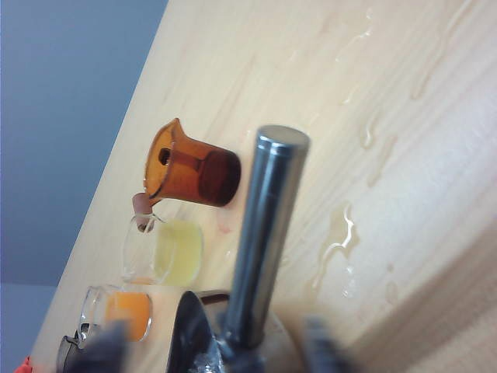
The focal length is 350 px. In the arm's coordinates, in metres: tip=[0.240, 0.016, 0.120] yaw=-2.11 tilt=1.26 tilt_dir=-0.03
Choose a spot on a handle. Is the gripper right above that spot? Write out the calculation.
Handle: pixel (264, 234)
Spot straight below the gripper: (431, 335)
Gap right in the picture ≈ -0.014 m
Gap up in the picture ≈ 0.033 m
Picture right, in the arm's axes = (cos(yaw), sin(yaw)) = (cos(-2.11), sin(-2.11)) = (-0.513, -0.858)
Picture up, in the arm's axes = (-sin(yaw), cos(yaw)) = (0.858, -0.513)
Move = gap right × picture right + gap up × picture up = -0.014 × (-0.513, -0.858) + 0.033 × (0.858, -0.513) = (0.035, -0.005) m
Goal = tip + move = (0.240, 0.016) + (0.035, -0.005) = (0.275, 0.011) m
Distance to move = √(0.035² + (-0.005)²) = 0.035 m
Lined up (within 0.02 m)? 0.035 ≥ 0.02, so no
